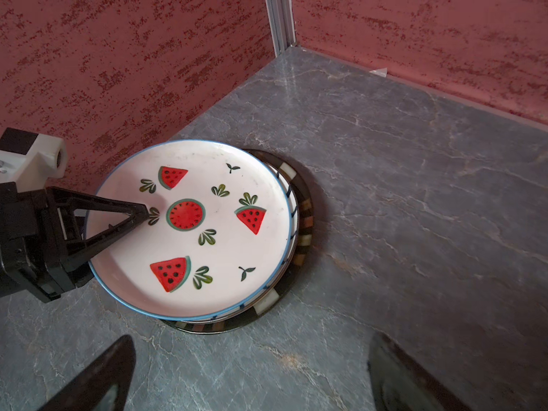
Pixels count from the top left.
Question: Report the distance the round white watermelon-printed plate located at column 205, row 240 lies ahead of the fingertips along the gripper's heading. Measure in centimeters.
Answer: ~16.4 cm

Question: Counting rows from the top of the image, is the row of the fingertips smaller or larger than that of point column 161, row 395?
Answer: smaller

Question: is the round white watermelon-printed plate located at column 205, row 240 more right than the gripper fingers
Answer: no

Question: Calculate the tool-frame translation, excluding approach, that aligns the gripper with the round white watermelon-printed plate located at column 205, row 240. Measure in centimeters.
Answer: left 4.3 cm / down 5.9 cm

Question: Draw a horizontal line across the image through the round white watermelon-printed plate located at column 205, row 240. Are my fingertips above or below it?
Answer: below

